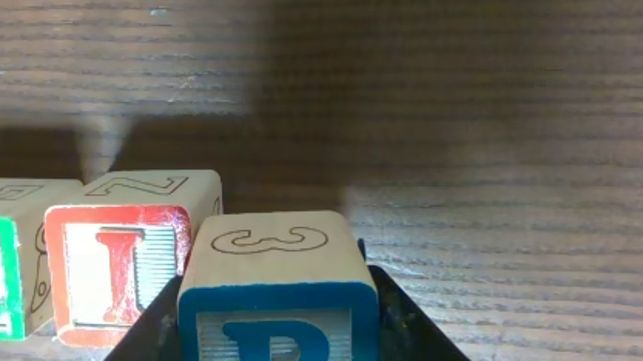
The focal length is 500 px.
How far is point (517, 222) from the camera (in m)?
0.12
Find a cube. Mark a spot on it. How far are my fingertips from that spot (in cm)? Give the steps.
Where the fingertips would meet: pixel (263, 319), depth: about 9.5 cm
Cube: pixel (278, 300), depth: about 7.4 cm
Forward = object depth - fingertip depth = 7.4 - 9.5 = -2.1 cm
Right of the fingertips: about 0.2 cm
Down from the fingertips: about -1.0 cm
Distance = sqrt(forward^2 + right^2 + down^2) = sqrt((-2.1)^2 + 0.2^2 + (-1.0)^2) = 2.3 cm
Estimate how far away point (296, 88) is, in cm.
11.9
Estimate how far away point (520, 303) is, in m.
0.12
